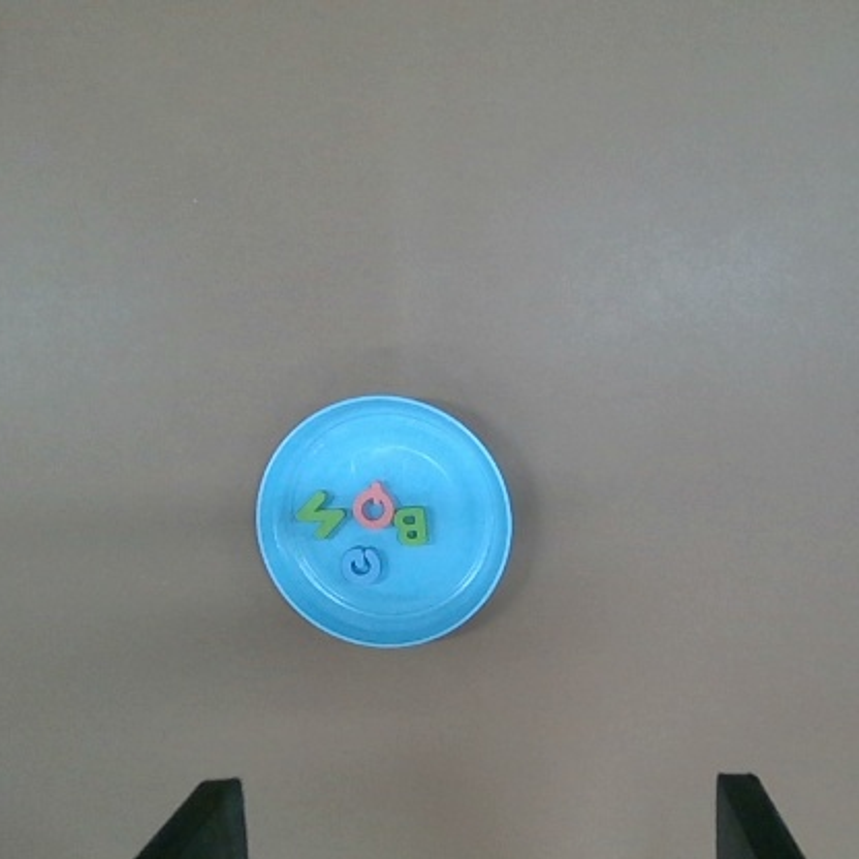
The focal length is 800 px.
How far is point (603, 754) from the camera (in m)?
0.668
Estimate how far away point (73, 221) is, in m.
0.612
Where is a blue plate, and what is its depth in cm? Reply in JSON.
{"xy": [385, 500], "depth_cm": 63.1}
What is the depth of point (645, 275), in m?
0.607
